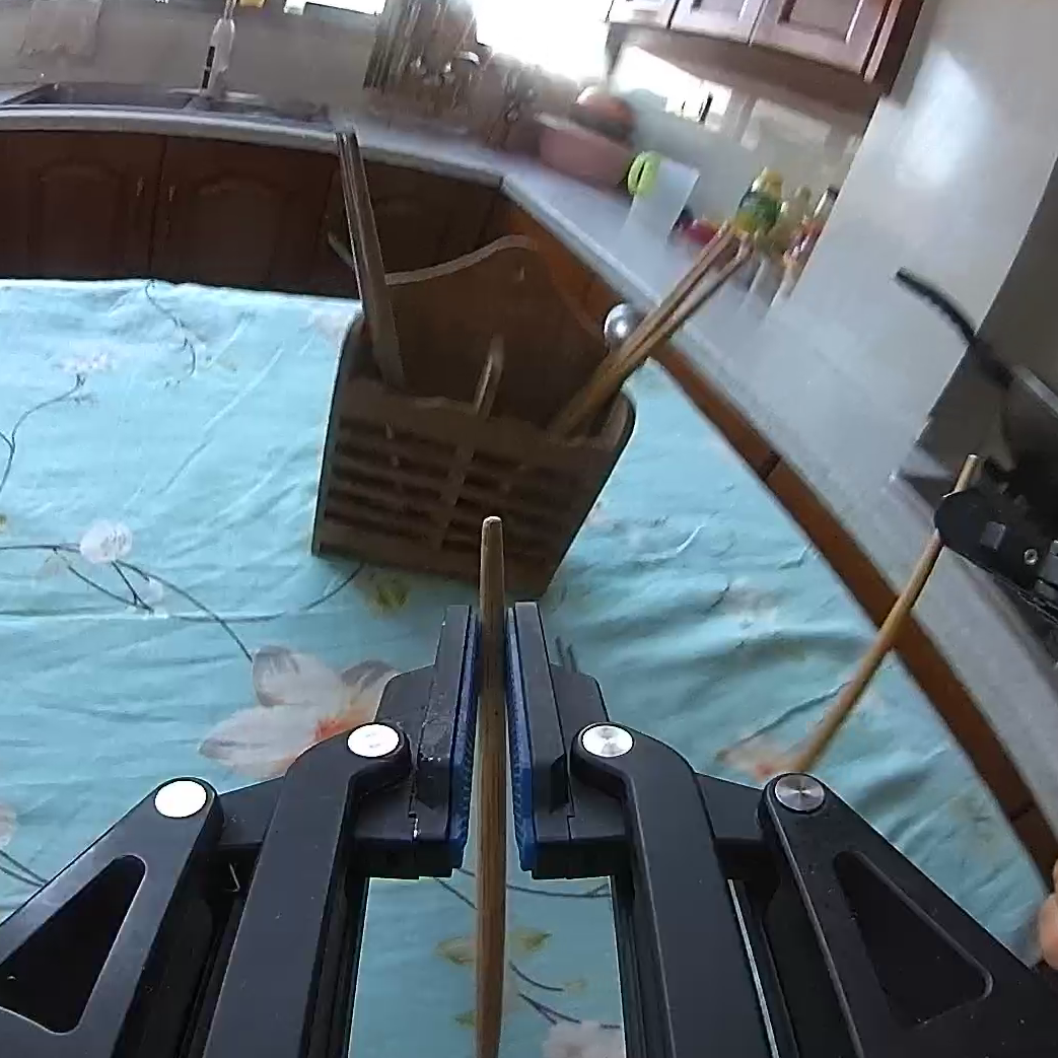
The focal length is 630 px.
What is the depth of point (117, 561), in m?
0.29
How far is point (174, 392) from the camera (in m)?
0.42
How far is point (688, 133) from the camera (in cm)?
148.2
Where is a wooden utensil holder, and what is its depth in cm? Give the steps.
Position in the image: (415, 471)
Endpoints: (327, 431), (589, 510)
Span in pixels = sqrt((589 - 327)^2 + (510 - 431)^2) = 274 px
Real span ≈ 14.3 cm
Distance from the camera = focal length * real span / span in pixels = 630 * 14.3 / 274 = 32.9 cm
